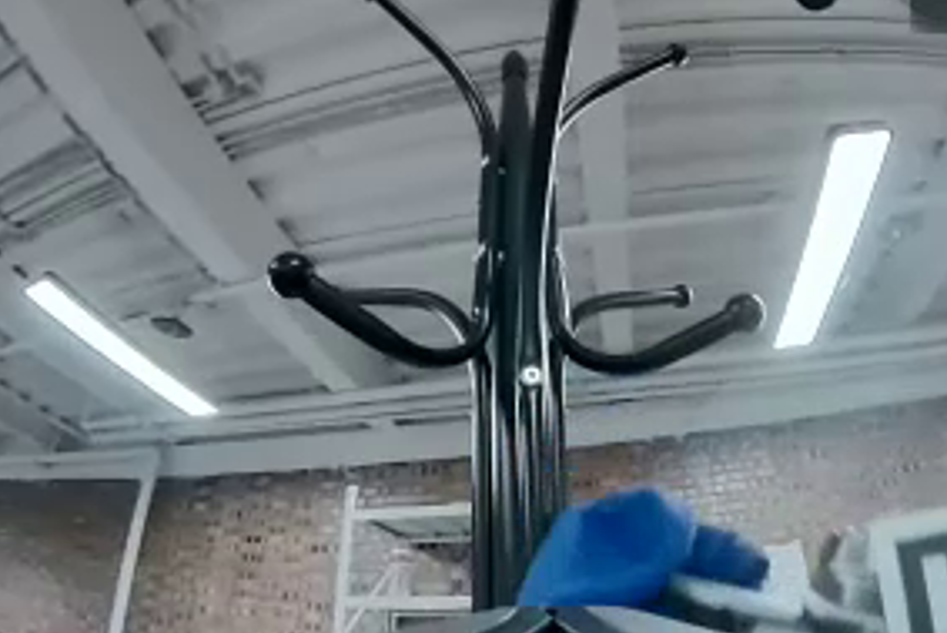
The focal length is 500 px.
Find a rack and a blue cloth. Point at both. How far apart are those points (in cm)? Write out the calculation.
Rack: at (520, 329), depth: about 26.6 cm
Blue cloth: at (610, 550), depth: about 20.7 cm
Gap across the image: about 10.6 cm
Depth gap = 26.6 - 20.7 = 5.9 cm
Distance = sqrt(gap across the image^2 + depth gap^2) = sqrt(10.6^2 + 5.9^2) = 12.1 cm
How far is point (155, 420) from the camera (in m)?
3.269
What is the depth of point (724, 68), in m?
1.700
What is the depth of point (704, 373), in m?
2.787
